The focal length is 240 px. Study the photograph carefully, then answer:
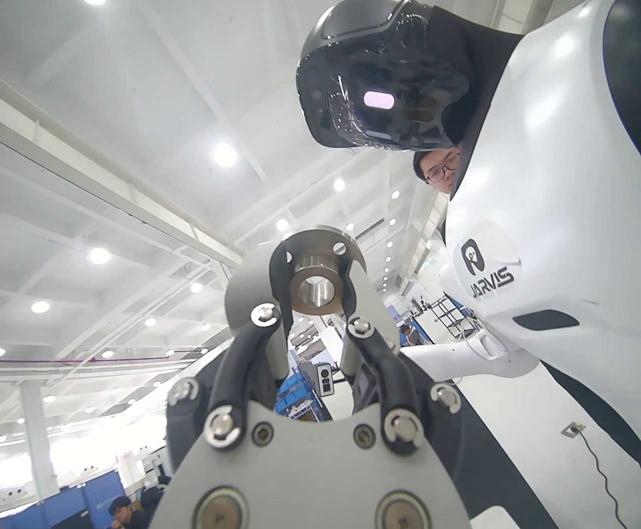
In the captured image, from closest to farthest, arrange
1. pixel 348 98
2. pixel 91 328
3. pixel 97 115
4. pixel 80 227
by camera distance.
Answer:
pixel 348 98, pixel 97 115, pixel 80 227, pixel 91 328

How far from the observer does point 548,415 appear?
1.70 metres

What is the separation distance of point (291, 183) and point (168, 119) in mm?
2723

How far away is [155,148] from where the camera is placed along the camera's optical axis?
382.7 centimetres

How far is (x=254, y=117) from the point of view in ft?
13.89

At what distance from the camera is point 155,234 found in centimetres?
473.8

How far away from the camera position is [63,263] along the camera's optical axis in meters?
4.27

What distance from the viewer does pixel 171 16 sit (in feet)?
9.10

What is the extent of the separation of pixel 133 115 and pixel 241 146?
5.600ft

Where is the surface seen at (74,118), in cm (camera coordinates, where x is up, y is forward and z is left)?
(206.0, 301.5, 329.0)

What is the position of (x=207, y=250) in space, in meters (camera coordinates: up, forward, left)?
(0.364, 4.858, 2.144)

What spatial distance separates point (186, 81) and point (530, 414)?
565.3 cm

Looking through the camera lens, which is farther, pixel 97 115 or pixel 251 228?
pixel 251 228

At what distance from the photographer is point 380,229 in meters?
8.52

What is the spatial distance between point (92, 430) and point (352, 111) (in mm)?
10233

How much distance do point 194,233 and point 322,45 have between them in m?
5.03

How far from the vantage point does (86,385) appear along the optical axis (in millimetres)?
6418

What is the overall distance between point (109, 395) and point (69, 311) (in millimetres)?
3585

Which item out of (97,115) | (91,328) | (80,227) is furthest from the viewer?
(91,328)

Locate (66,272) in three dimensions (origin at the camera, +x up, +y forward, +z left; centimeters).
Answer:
(-8.1, 443.3, 484.4)

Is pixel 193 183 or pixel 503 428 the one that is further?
pixel 193 183

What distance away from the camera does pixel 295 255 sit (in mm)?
129

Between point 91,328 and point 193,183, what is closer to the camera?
point 193,183
